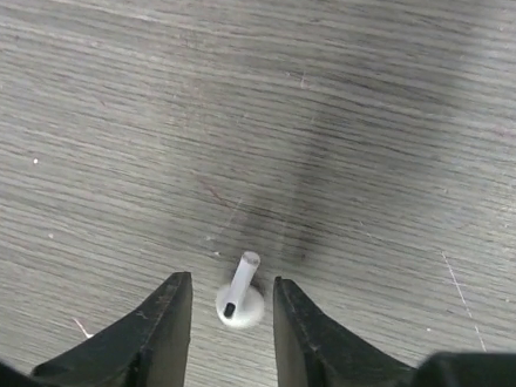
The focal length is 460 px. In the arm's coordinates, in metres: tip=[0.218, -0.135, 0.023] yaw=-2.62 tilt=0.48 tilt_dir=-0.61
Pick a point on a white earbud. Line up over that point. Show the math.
White earbud: pixel (239, 304)
Going straight down, the gripper lands at: (236, 267)
Gap right in the picture ≈ 0.001 m
Gap up in the picture ≈ -0.014 m
Picture right, in the arm's axes = (cos(yaw), sin(yaw)) = (cos(-2.62), sin(-2.62)) = (-0.867, -0.498)
Picture up, in the arm's axes = (-sin(yaw), cos(yaw)) = (0.498, -0.867)
Move = gap right · picture right + gap up · picture up = 0.001 · (-0.867, -0.498) + (-0.014) · (0.498, -0.867) = (-0.008, 0.012) m
Target = tip + move = (0.218, -0.135) + (-0.008, 0.012) = (0.210, -0.123) m
Length of the move = √((-0.008)² + 0.012²) = 0.014 m
Lined up to begin with (within 0.02 m)? 0.014 < 0.02, so yes
